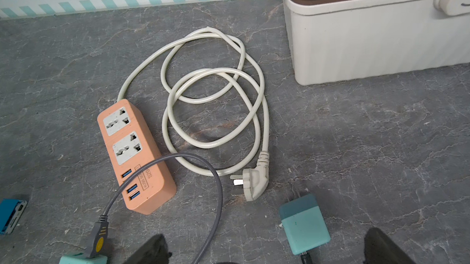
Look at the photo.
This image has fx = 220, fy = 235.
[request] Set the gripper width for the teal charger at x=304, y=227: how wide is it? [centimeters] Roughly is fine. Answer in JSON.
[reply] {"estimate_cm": 4}
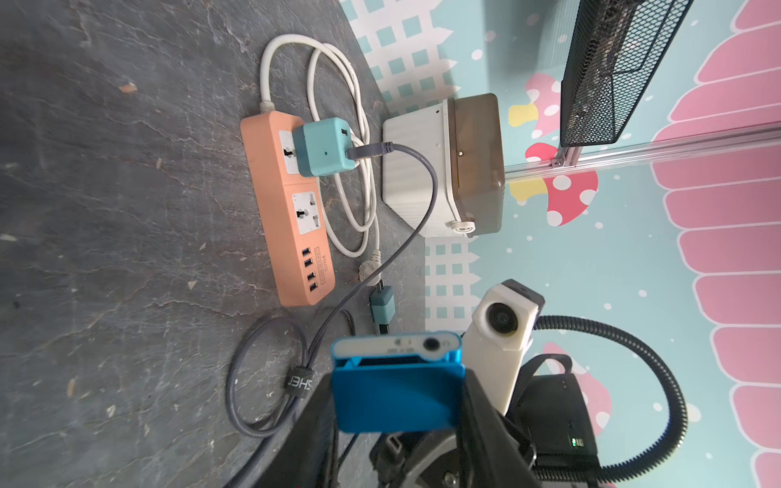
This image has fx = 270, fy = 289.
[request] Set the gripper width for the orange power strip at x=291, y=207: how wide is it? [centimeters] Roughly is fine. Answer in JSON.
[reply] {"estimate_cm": 6}
